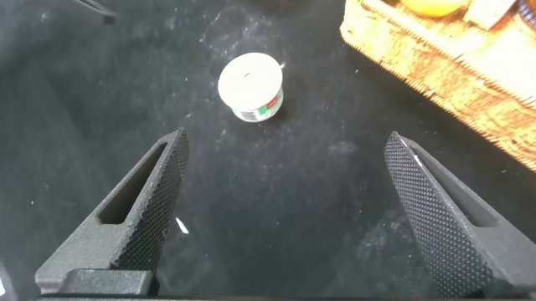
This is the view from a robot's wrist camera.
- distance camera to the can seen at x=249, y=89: 11 in
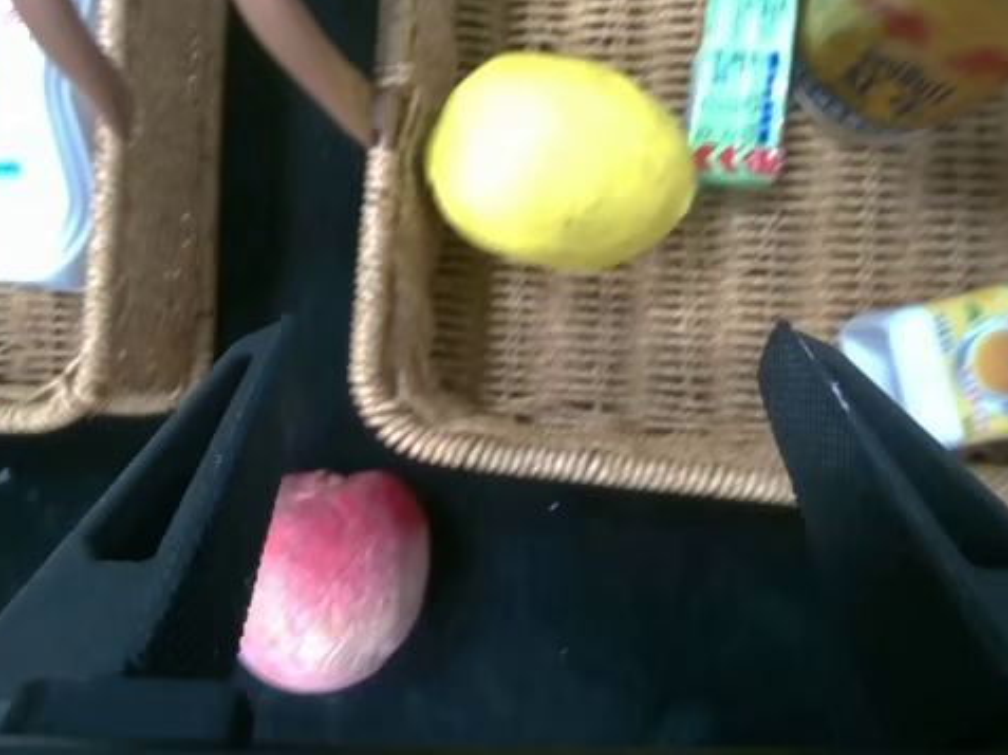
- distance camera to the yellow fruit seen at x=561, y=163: 7 in
